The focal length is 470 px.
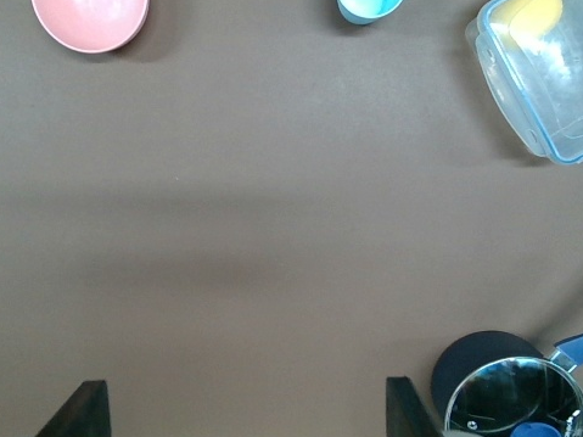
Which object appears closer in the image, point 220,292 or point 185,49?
point 185,49

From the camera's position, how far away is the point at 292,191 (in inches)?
24.00

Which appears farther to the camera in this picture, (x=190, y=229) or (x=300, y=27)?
(x=190, y=229)

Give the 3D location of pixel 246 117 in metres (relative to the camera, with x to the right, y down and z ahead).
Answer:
(-0.057, -0.128, 0.593)

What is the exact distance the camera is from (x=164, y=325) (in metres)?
0.645

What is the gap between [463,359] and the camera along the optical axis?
1.979ft

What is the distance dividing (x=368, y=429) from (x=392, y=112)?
43.9 cm

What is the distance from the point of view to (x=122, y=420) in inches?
26.49

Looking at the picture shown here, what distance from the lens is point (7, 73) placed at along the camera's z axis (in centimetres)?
58.6

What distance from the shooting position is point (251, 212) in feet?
2.017

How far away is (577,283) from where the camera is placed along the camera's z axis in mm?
628

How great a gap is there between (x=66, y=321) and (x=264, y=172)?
34.7 centimetres

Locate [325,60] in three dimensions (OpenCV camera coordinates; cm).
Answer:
(4.2, -19.6, 58.0)

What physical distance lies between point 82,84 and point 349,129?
1.131 ft

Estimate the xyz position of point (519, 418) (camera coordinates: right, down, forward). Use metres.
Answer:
(0.294, 0.258, 0.614)

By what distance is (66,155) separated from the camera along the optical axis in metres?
0.604

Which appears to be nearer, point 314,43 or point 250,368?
point 314,43

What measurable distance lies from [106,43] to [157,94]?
82 mm

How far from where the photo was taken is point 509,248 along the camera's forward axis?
62.1 cm

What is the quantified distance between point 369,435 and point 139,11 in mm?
635

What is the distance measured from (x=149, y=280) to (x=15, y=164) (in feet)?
0.762
